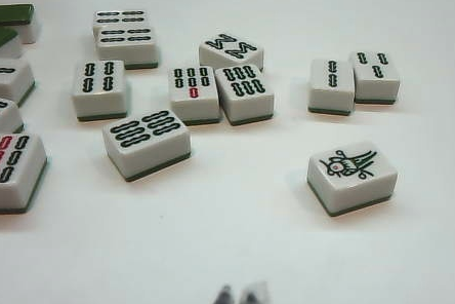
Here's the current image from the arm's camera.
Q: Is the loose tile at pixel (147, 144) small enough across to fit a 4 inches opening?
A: Yep.
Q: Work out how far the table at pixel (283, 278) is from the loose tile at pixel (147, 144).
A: Around 4.4 inches.
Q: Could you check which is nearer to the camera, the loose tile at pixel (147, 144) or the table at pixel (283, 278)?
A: The table sits closer.
